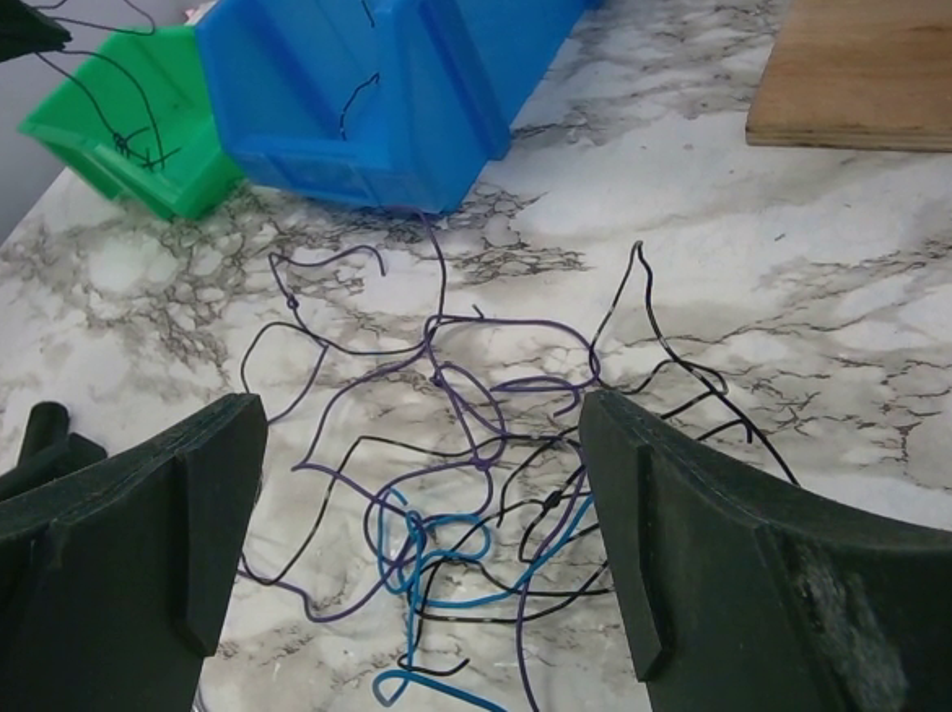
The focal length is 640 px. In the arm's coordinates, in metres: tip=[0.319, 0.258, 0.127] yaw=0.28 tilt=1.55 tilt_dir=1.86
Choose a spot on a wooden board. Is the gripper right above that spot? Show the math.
Wooden board: at (863, 73)
Spot straight below the gripper: (540, 542)
Offset right in the image ≈ 0.167 m
Offset up in the image ≈ 0.178 m
Image right, in the arm's axes = (cos(yaw), sin(yaw)) = (cos(0.28), sin(0.28)) = (0.961, 0.276)
Image up, in the arm's axes = (-sin(yaw), cos(yaw)) = (-0.276, 0.961)
Move = offset right * image right + offset up * image up = 0.167 * (0.961, 0.276) + 0.178 * (-0.276, 0.961) = (0.111, 0.217) m
Goal = tip + move = (0.319, 0.258) + (0.111, 0.217) = (0.430, 0.475) m
Distance to move = sqrt(0.111^2 + 0.217^2) = 0.244 m
Lined up (within 0.02 m)? 0.244 >= 0.02, so no
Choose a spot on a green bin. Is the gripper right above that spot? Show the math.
Green bin: at (119, 160)
Spot straight below the gripper: (540, 542)
Offset right in the image ≈ -0.234 m
Offset up in the image ≈ 0.262 m
Image right, in the arm's axes = (cos(yaw), sin(yaw)) = (cos(0.28), sin(0.28)) = (0.961, 0.276)
Image up, in the arm's axes = (-sin(yaw), cos(yaw)) = (-0.276, 0.961)
Move = offset right * image right + offset up * image up = -0.234 * (0.961, 0.276) + 0.262 * (-0.276, 0.961) = (-0.297, 0.187) m
Goal = tip + move = (0.319, 0.258) + (-0.297, 0.187) = (0.022, 0.445) m
Distance to move = sqrt((-0.297)^2 + 0.187^2) = 0.351 m
Lined up (within 0.02 m)? 0.351 >= 0.02, so no
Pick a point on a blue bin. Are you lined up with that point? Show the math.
Blue bin: at (389, 60)
Spot straight below the gripper: (540, 542)
Offset right in the image ≈ -0.022 m
Offset up in the image ≈ 0.185 m
Image right, in the arm's axes = (cos(yaw), sin(yaw)) = (cos(0.28), sin(0.28)) = (0.961, 0.276)
Image up, in the arm's axes = (-sin(yaw), cos(yaw)) = (-0.276, 0.961)
Move = offset right * image right + offset up * image up = -0.022 * (0.961, 0.276) + 0.185 * (-0.276, 0.961) = (-0.072, 0.172) m
Goal = tip + move = (0.319, 0.258) + (-0.072, 0.172) = (0.247, 0.430) m
Distance to move = sqrt((-0.072)^2 + 0.172^2) = 0.186 m
Lined up (within 0.02 m)? 0.186 >= 0.02, so no
